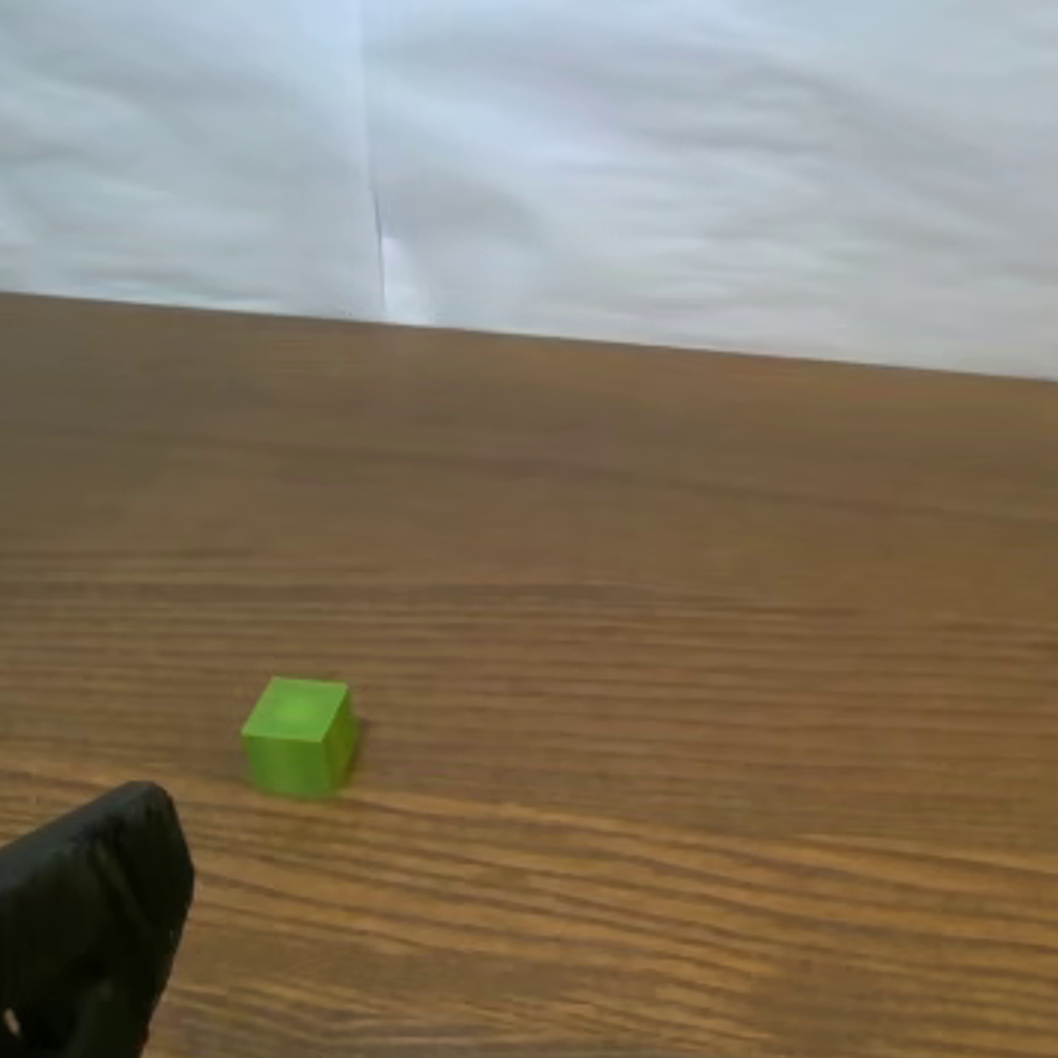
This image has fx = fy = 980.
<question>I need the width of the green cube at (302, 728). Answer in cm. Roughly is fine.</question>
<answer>3 cm.</answer>
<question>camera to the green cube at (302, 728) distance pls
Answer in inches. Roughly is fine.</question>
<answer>12 in.</answer>
